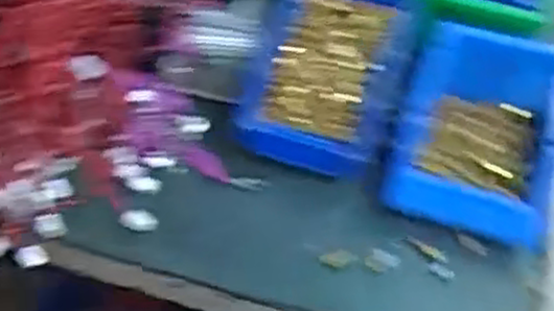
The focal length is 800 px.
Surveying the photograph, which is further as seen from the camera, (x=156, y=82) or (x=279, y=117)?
(x=156, y=82)

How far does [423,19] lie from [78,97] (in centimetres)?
28.7

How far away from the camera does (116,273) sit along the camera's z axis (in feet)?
1.90

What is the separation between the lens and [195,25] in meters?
0.72

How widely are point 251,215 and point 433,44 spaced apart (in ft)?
0.64

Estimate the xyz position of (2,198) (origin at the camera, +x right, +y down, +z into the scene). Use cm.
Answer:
(-20.2, 3.2, 58.3)

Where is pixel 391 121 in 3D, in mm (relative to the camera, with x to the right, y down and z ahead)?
(84, -25, 593)

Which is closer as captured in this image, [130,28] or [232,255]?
[232,255]

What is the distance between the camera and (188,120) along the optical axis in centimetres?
65.2

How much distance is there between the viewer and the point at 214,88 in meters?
0.67

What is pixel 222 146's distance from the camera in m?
0.64

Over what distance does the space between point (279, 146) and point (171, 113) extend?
101mm

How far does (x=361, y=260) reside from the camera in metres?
0.57

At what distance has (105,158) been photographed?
614 millimetres

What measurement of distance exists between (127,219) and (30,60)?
0.529 ft

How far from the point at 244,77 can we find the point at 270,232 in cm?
15.1

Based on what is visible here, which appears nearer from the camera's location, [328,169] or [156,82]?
[328,169]

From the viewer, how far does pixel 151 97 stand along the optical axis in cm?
65.5

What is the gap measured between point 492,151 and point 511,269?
0.10m

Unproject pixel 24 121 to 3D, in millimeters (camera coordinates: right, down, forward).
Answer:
(-195, -26, 608)

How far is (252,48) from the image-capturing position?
70.1 cm
